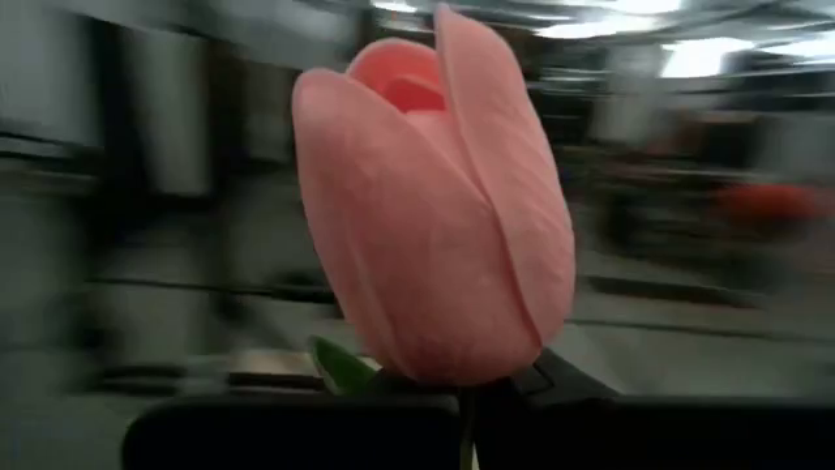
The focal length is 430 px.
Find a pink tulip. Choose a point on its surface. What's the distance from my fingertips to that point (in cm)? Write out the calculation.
Where the fingertips would meet: at (462, 309), depth ≈ 10.9 cm
Pink tulip: at (437, 209), depth ≈ 7.1 cm
Ahead = object depth - fingertip depth = 7.1 - 10.9 = -3.8 cm
Right of the fingertips ≈ -0.8 cm
Down from the fingertips ≈ -2.3 cm
Total distance = sqrt(ahead^2 + right^2 + down^2) = sqrt((-3.8)^2 + (-0.8)^2 + (-2.3)^2) = 4.5 cm
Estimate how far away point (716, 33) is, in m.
4.228
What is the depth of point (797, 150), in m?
4.034
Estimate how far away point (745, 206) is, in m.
4.081
